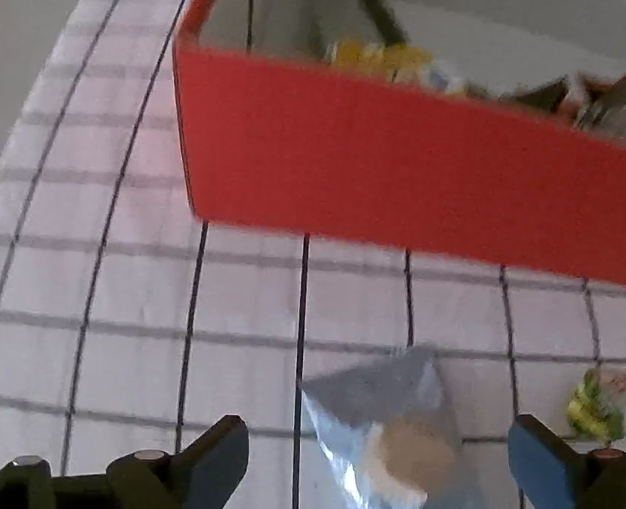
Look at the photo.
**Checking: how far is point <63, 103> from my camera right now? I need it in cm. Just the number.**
28.6

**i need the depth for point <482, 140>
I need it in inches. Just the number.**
6.8

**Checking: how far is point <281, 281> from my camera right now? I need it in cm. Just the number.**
24.5

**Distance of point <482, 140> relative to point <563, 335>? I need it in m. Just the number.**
0.122

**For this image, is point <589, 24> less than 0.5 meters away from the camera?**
Yes

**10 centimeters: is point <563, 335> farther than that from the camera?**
Yes

